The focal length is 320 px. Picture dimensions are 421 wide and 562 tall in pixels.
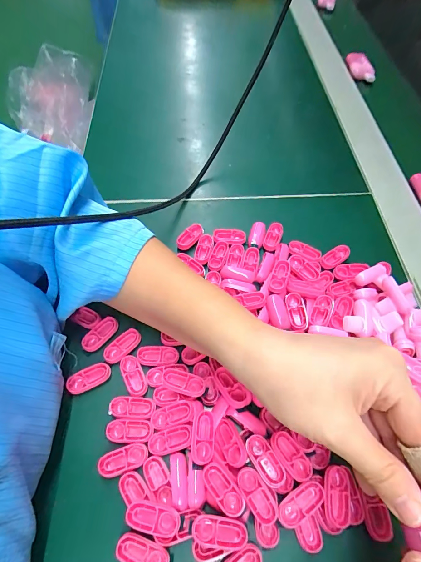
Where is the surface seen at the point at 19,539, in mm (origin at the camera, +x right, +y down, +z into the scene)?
(-104, 142, 172)

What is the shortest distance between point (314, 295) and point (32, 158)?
0.240m

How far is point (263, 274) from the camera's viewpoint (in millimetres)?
302

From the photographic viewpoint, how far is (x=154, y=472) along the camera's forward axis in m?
0.226

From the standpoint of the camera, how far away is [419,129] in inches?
26.04

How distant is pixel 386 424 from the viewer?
0.565 ft

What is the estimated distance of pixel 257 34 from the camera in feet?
1.948

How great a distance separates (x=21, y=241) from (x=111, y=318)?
0.100m

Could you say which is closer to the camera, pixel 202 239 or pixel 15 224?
pixel 15 224

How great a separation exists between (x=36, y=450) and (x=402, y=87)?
2.468ft

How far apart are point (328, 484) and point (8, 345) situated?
22.1 cm

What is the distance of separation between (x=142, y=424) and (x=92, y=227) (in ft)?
0.502

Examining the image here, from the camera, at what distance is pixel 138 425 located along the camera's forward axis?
9.34 inches

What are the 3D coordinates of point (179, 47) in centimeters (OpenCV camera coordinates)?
(-6.1, -46.1, 63.1)

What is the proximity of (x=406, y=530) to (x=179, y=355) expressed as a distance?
0.176 meters

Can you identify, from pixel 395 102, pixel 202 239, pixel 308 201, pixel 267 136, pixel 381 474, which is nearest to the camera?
pixel 381 474

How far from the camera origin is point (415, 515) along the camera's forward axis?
14.5 centimetres

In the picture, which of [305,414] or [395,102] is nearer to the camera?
[305,414]

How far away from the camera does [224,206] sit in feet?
1.217

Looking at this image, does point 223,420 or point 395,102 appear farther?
point 395,102

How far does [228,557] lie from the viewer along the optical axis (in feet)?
0.642

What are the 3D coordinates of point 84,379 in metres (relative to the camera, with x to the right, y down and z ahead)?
(-0.102, 0.079, 0.255)

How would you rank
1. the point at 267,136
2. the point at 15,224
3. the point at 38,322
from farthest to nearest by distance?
the point at 267,136 > the point at 38,322 > the point at 15,224
